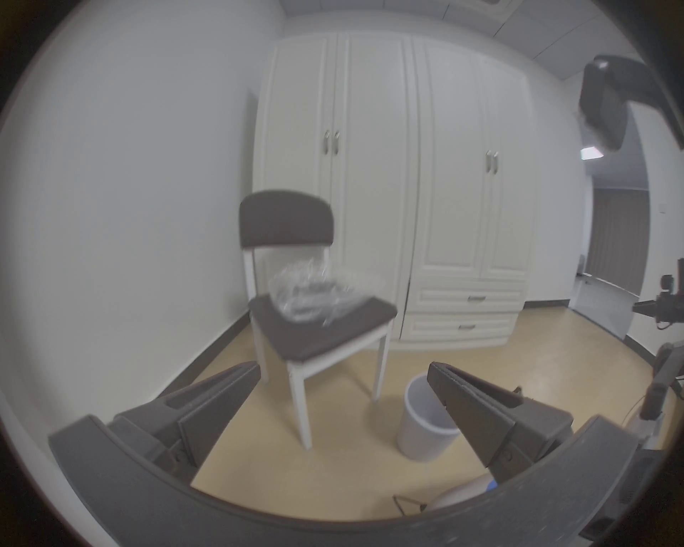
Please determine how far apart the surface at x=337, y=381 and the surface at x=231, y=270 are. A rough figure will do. 874 mm
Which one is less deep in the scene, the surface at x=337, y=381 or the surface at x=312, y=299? the surface at x=312, y=299
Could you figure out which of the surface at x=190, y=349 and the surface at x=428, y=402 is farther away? the surface at x=190, y=349
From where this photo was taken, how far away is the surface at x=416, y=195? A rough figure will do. 764 mm
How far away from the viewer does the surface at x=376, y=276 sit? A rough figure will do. 887 mm
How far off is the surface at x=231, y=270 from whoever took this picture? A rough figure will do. 1033 mm
